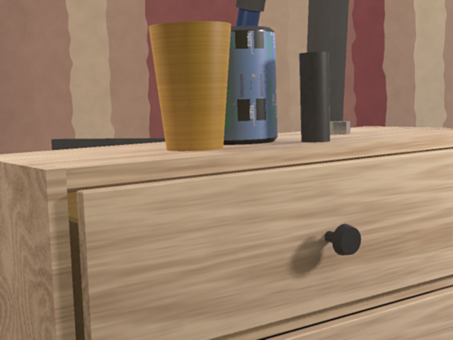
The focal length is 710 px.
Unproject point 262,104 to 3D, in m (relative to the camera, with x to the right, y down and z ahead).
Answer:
(0.034, -0.062, 0.668)

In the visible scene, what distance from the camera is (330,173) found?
0.625m

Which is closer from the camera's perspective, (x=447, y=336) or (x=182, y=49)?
(x=182, y=49)

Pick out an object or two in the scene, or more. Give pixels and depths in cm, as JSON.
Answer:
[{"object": "can", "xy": [251, 87], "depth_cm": 66.1}, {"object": "cylinder", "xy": [314, 97], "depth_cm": 66.0}]

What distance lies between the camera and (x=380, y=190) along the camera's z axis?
2.172ft

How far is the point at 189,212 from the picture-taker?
543 mm

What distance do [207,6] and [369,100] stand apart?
94.9cm

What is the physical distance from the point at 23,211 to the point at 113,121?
106.80 inches

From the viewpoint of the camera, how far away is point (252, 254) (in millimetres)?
581

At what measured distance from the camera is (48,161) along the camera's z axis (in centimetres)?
56.3

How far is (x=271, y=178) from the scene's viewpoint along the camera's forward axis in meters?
0.587

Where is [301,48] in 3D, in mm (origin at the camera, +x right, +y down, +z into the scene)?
(365, -588, 3443)

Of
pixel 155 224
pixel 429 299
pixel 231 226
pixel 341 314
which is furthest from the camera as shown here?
pixel 429 299

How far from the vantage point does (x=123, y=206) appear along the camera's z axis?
51.1cm

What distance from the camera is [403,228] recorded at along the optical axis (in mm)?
684

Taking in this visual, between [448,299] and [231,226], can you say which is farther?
[448,299]

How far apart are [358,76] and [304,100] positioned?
9.729 feet

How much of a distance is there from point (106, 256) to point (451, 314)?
0.403m
